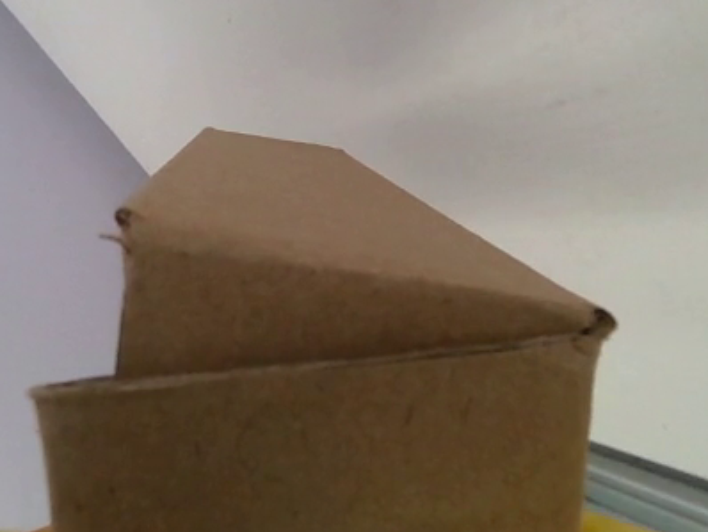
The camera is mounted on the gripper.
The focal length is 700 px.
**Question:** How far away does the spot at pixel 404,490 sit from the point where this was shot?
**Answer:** Roughly 5.6cm

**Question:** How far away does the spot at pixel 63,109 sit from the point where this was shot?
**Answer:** Roughly 66.1cm

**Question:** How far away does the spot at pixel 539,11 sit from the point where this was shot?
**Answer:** Roughly 20.0cm

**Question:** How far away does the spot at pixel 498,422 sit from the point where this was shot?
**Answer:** Roughly 5.6cm

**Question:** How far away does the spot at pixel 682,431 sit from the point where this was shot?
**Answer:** Roughly 31.1cm

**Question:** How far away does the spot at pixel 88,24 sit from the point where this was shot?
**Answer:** Roughly 50.9cm

